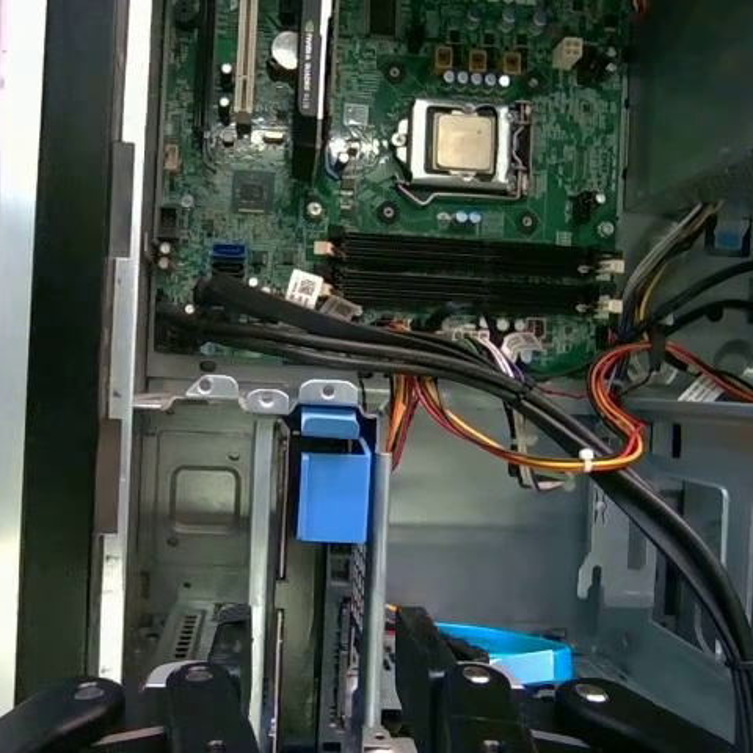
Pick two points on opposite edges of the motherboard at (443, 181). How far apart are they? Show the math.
Real size ≈ 24.5 cm
Opposite edges: (161, 173), (617, 186)
Size in the image = √((617 - 161)² + (186 - 173)²) = 456 px
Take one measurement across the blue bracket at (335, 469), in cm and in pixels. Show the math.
Real size ≈ 3.9 cm
Opposite edges: (333, 541), (338, 408)
Size in the image = √((338 - 333)² + (541 - 408)²) = 133 px
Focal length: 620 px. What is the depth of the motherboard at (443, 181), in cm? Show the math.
Depth = focal length × real size / size in the image = 620 × 24.5 / 456 = 33.3 cm
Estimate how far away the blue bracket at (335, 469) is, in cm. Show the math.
Depth = focal length × real size / size in the image = 620 × 3.9 / 133 = 18.2 cm
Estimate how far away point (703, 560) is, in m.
0.226
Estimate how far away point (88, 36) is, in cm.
16.4
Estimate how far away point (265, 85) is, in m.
0.323
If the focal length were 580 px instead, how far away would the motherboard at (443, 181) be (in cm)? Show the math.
Depth = focal length × real size / size in the image = 580 × 24.5 / 456 = 31.2 cm
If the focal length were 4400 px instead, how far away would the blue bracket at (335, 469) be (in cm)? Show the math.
Depth = focal length × real size / size in the image = 4400 × 3.9 / 133 = 129.0 cm
